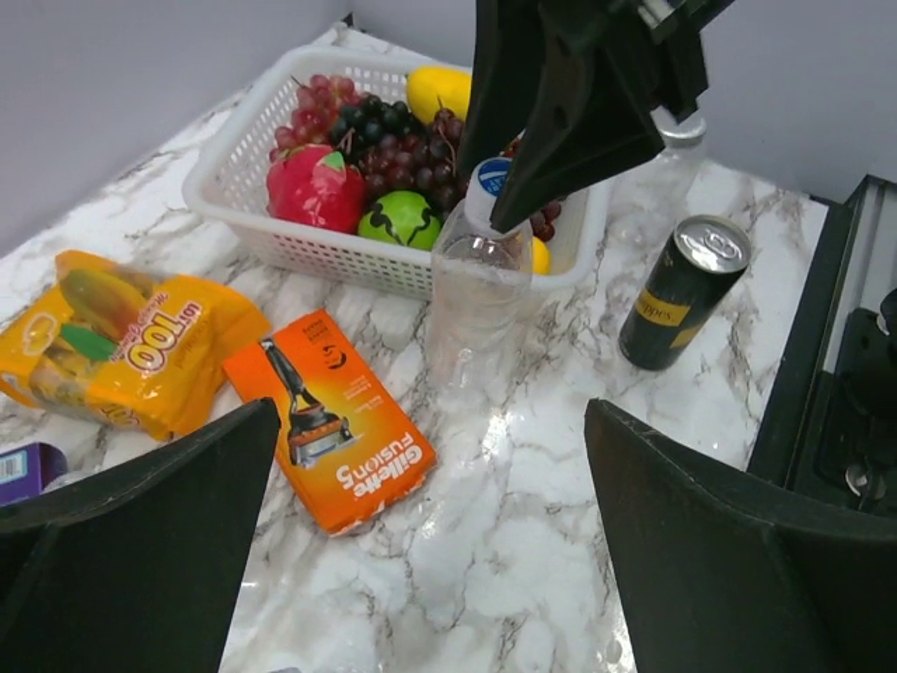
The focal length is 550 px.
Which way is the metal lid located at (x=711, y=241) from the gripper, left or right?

right

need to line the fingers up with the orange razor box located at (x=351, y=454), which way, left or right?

left

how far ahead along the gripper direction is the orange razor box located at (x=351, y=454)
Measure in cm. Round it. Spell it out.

twelve centimetres

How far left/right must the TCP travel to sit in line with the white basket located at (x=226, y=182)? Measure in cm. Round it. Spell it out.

left twenty centimetres

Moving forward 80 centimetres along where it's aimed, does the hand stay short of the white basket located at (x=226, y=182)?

nope

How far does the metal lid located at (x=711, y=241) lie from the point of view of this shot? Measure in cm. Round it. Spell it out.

thirty-nine centimetres

